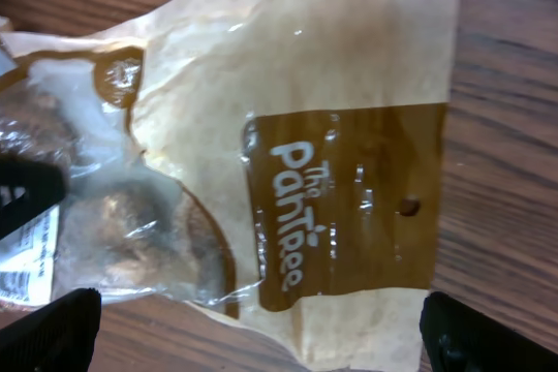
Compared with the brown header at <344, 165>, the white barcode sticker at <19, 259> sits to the left in the photo.
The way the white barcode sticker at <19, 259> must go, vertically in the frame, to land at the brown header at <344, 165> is up.
